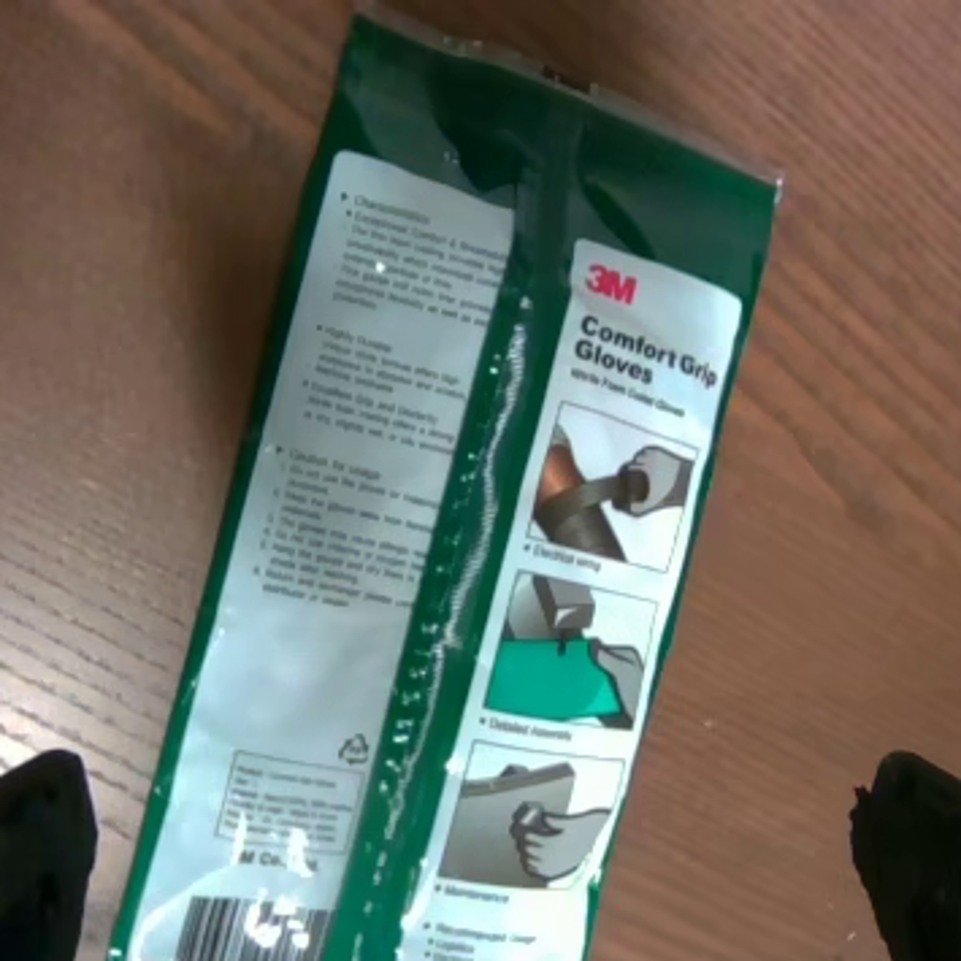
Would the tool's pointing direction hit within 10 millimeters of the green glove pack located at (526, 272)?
Nope.
